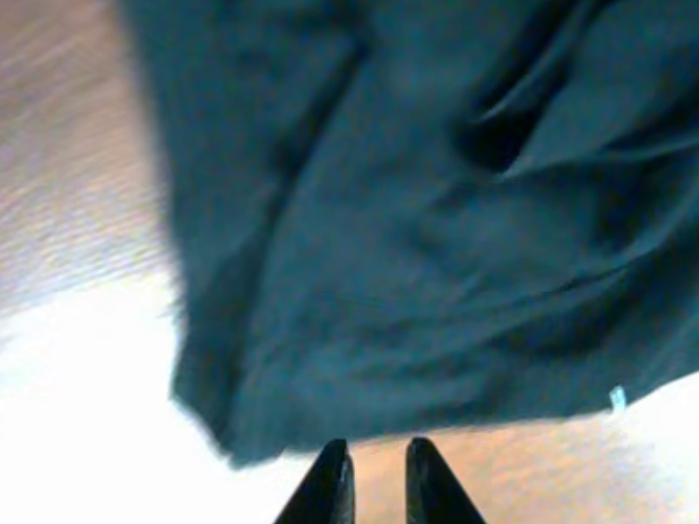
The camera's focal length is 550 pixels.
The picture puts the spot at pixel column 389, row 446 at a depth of 20.3 cm.
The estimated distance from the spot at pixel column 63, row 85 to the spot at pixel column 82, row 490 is 14.4 cm.
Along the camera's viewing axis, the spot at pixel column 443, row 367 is 18.6 cm out.
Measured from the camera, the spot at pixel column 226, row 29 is 13.2 cm away.
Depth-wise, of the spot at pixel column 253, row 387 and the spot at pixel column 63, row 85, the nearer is the spot at pixel column 63, row 85.
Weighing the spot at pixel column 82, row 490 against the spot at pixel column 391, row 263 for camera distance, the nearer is the spot at pixel column 391, row 263.
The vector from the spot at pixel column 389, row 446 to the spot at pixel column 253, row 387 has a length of 5.7 cm.
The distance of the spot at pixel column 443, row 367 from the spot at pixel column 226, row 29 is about 12.1 cm.
